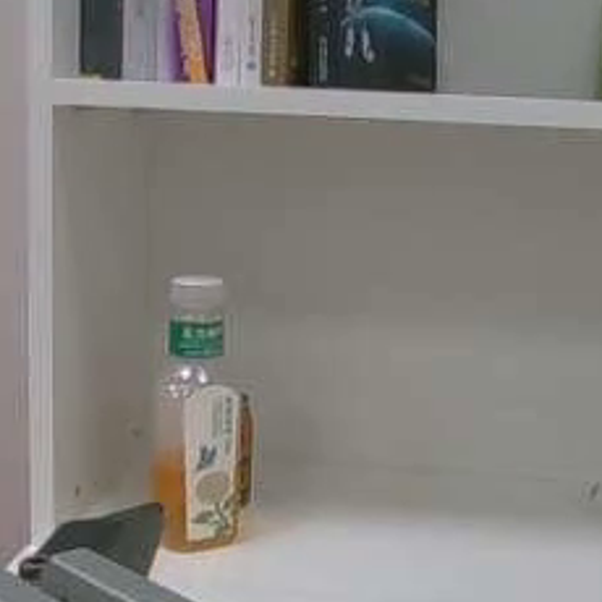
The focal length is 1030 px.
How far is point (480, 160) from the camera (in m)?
0.926
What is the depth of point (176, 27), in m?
0.764
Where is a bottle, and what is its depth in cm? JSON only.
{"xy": [200, 435], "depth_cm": 75.4}
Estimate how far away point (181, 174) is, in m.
0.956
